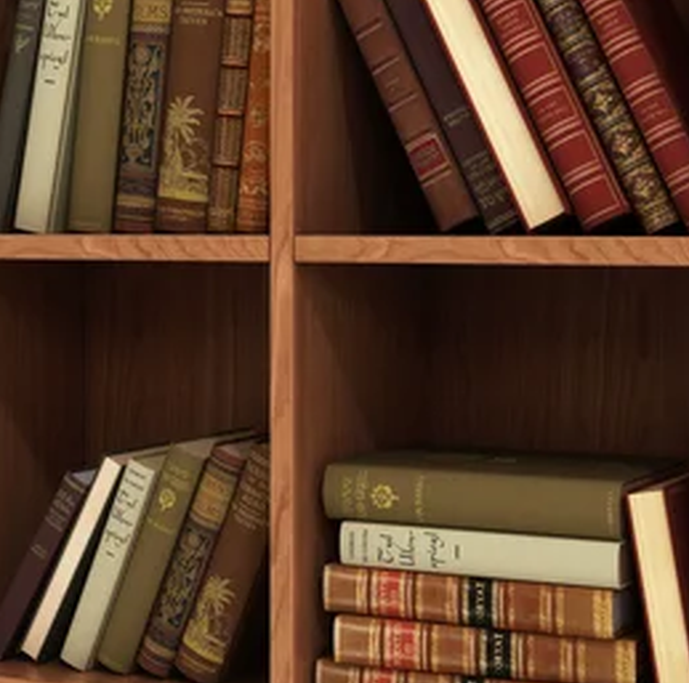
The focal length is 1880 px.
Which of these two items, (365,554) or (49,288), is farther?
(49,288)

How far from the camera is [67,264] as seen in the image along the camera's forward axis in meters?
2.02

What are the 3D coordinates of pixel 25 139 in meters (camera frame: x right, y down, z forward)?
(-0.30, -0.19, 1.80)

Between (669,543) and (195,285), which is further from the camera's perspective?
(195,285)

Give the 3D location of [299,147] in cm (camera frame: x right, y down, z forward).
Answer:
(-4, -17, 160)

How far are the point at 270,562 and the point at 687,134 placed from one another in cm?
52

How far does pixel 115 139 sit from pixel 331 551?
433 millimetres

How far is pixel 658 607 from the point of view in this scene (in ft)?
5.01

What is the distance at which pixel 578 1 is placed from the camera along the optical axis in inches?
60.2

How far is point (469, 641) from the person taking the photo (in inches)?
62.1

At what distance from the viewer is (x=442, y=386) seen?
1.87 meters

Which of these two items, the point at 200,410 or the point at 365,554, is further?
the point at 200,410

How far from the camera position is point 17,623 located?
1810mm

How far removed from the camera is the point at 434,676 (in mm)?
1596

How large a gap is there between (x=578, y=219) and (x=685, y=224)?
0.29 feet

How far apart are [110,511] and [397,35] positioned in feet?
1.71

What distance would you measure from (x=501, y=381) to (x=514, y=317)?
0.06 metres

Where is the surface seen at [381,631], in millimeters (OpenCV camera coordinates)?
(32, 246, 1617)

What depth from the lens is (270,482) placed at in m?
1.66

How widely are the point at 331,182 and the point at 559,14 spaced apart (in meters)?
0.26

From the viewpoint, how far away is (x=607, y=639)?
5.00 feet
